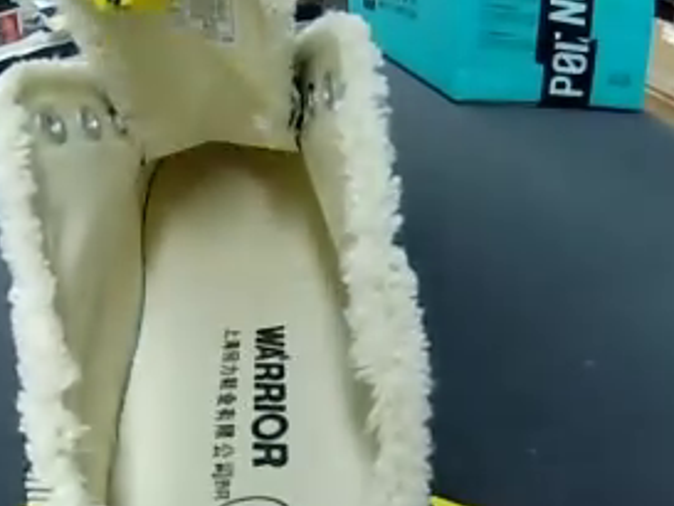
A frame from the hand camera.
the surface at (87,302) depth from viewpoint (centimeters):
10.8
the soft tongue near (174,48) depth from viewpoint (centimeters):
12.7
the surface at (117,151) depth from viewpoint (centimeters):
13.6
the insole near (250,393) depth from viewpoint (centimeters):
12.1
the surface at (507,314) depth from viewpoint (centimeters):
19.0
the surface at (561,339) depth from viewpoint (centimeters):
17.8
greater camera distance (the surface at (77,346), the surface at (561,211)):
surface at (561,211)
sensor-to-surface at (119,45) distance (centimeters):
12.2
